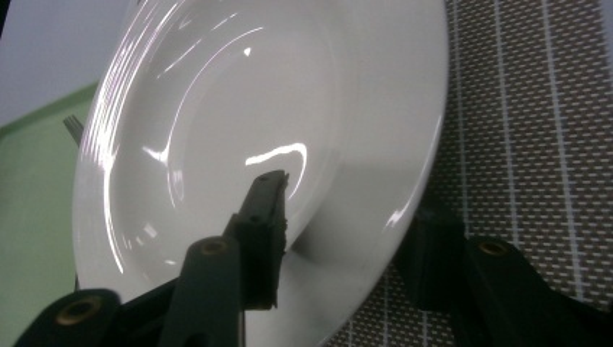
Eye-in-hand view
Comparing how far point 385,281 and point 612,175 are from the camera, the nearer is point 612,175.
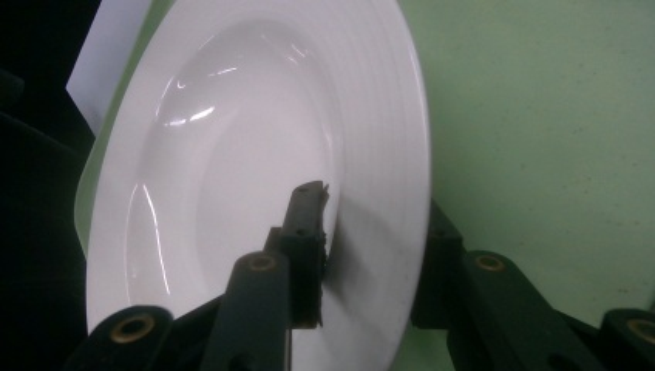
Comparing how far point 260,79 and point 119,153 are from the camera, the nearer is point 260,79.
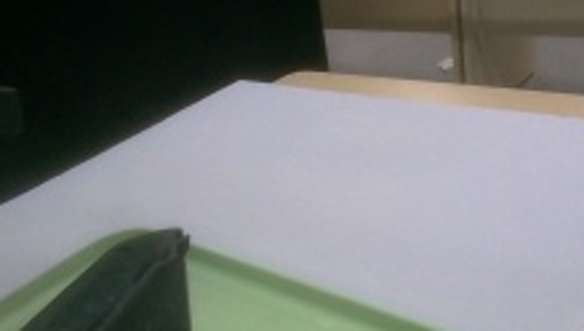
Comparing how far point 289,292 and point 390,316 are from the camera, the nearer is point 390,316.
